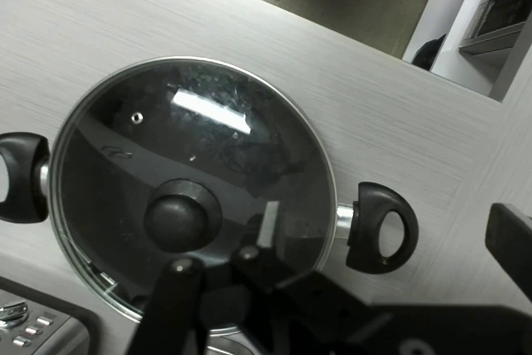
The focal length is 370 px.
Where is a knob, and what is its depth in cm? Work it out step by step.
Position in the image: (9, 316)
Edge pixels: (5, 303), (13, 326)
Apparent span = √((13 − 5)² + (326 − 303)²) = 24 px
True span ≈ 2.5 cm
Distance from the camera = focal length × true span / apparent span = 370 × 2.5 / 24 = 38.5 cm
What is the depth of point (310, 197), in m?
0.311
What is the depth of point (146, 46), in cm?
38.4
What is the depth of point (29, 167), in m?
0.313
